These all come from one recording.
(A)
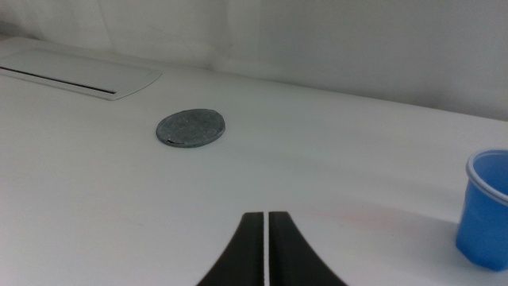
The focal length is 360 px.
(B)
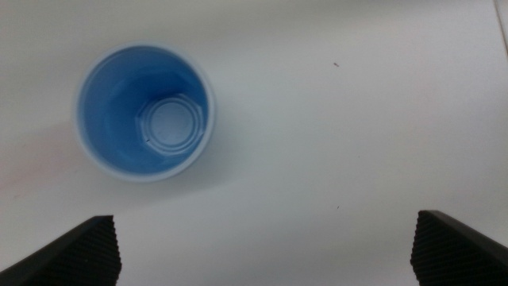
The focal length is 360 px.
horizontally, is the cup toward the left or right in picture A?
right
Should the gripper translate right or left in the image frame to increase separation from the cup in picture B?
right
